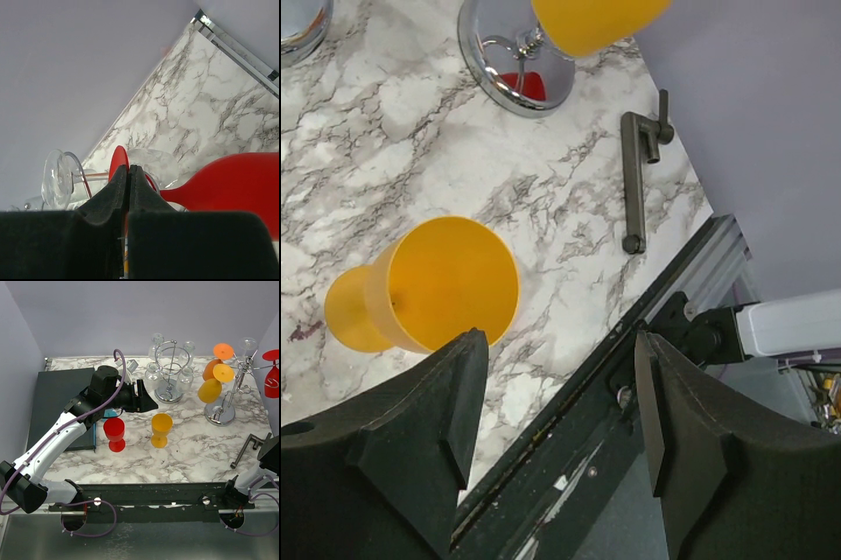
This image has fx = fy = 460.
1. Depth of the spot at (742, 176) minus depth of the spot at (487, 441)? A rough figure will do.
~269 mm.
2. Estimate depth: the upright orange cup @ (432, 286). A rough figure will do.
~339 mm.
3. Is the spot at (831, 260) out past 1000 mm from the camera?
No.
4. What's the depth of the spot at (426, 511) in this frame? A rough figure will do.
~95 mm.
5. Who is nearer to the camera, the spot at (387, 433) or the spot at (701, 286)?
The spot at (387, 433).
